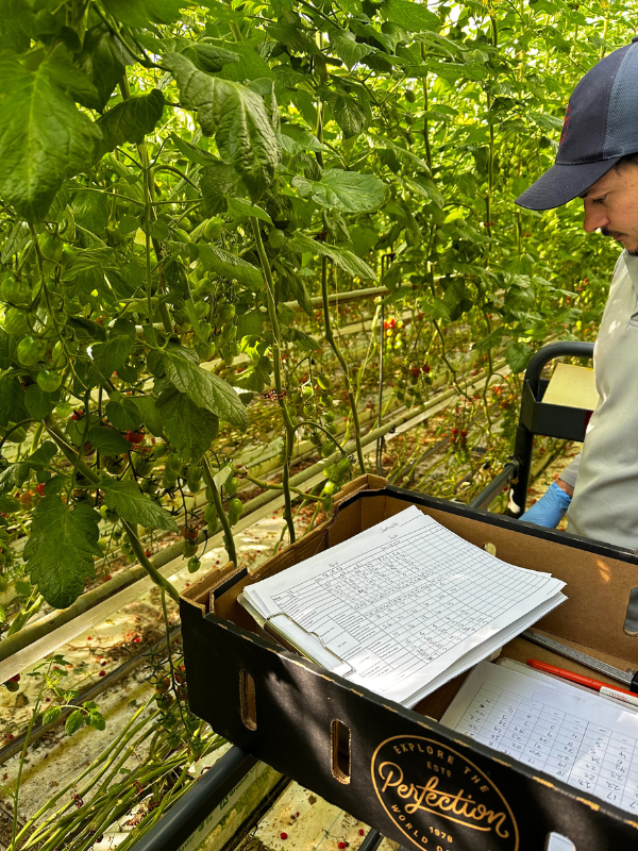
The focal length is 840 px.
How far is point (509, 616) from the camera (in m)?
0.887
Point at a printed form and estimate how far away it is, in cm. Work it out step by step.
Position in the image: (404, 605)
Endpoints: (251, 605), (560, 599)
Span in the image = sqrt((560 - 251)**2 + (605 - 599)**2) = 309 px
True span ~ 33.6 cm
Distance = focal length * true span / span in the image = 840 * 33.6 / 309 = 91.3 cm
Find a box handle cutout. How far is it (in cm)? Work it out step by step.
Position in the image: (340, 751)
Endpoints: (338, 720), (341, 782)
Span in the image = sqrt((341 - 338)**2 + (782 - 720)**2) = 62 px
True span ~ 5.7 cm
Distance = focal length * true span / span in the image = 840 * 5.7 / 62 = 77.2 cm
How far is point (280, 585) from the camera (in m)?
0.905
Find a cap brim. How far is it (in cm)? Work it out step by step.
Position in the image: (564, 184)
Endpoints: (518, 204), (621, 157)
Span in the image = sqrt((621 - 518)**2 + (204 - 157)**2) = 113 px
True span ~ 15.6 cm
Distance = focal length * true span / span in the image = 840 * 15.6 / 113 = 116.0 cm
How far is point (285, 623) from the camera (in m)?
0.853
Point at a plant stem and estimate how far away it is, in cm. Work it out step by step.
Position in the image: (279, 379)
Endpoints: (253, 216), (291, 541)
Span in the image = sqrt((291 - 253)**2 + (541 - 216)**2) = 327 px
True span ~ 45.1 cm
Distance = focal length * true span / span in the image = 840 * 45.1 / 327 = 115.9 cm
